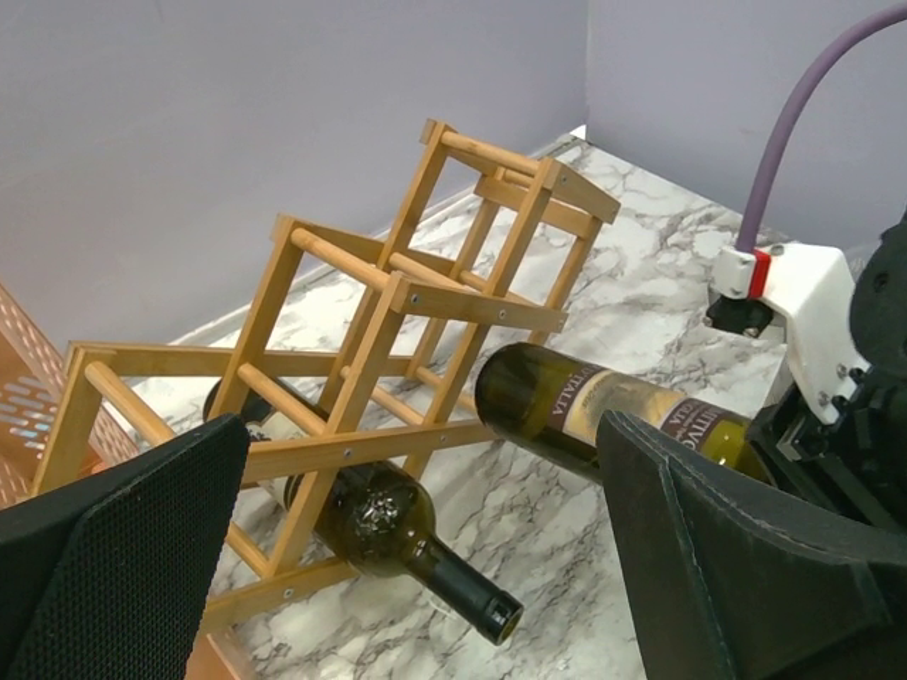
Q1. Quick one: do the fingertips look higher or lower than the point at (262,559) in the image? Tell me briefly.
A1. In the image, the fingertips appear higher than the point at (262,559).

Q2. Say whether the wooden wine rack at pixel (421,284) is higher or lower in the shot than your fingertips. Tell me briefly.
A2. In the shot, the wooden wine rack at pixel (421,284) appears higher than the fingertips.

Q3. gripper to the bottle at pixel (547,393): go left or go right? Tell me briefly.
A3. Right, as far as I can tell.

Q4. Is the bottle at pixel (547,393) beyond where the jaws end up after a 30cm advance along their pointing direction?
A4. No.

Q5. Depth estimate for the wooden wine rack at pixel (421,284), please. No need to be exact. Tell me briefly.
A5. That's 36cm.

